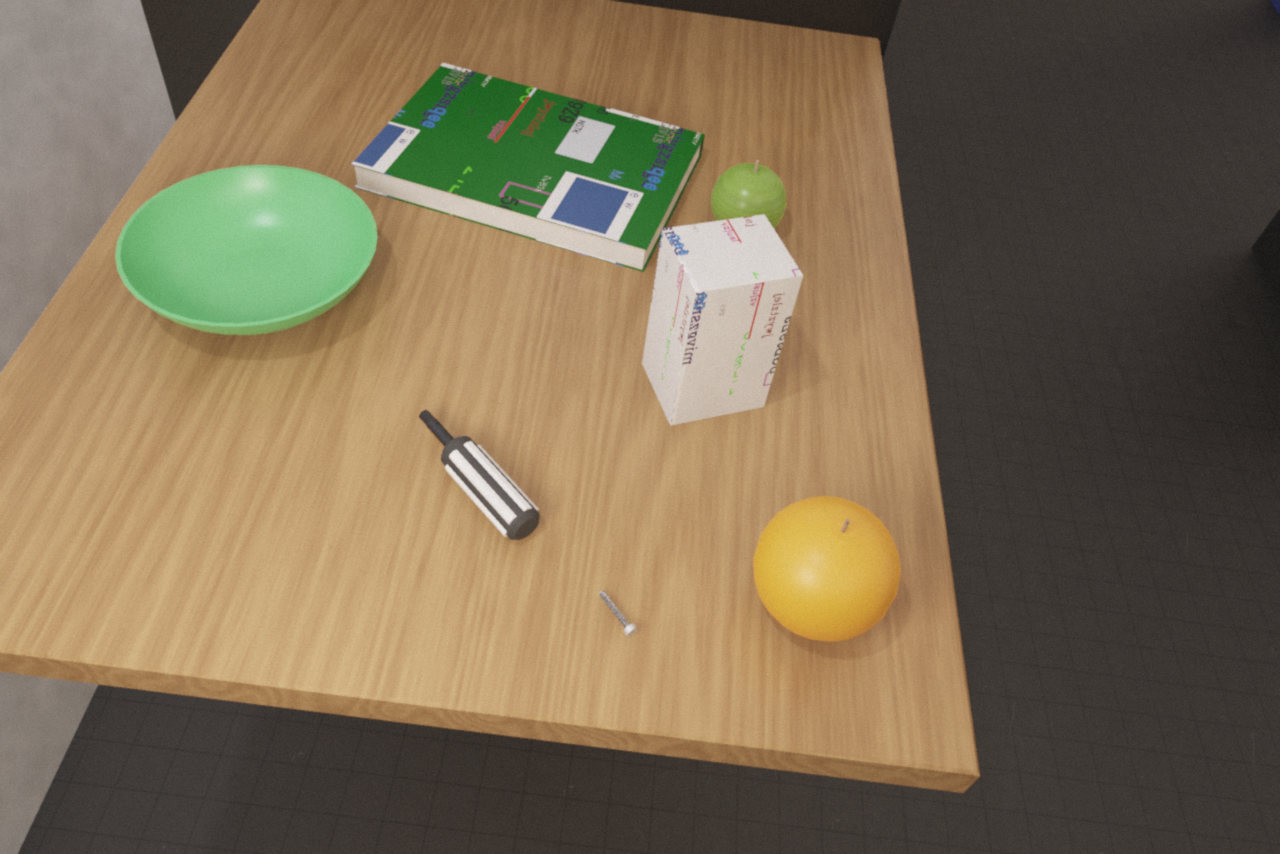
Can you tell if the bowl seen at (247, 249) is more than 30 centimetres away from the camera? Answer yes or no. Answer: Yes.
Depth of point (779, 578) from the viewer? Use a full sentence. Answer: Seen from the camera, point (779, 578) lies at a depth of 54.1 centimetres.
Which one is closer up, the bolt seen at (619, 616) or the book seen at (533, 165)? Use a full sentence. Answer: The nearer to the camera, of the bolt seen at (619, 616) and the book seen at (533, 165), is the bolt.
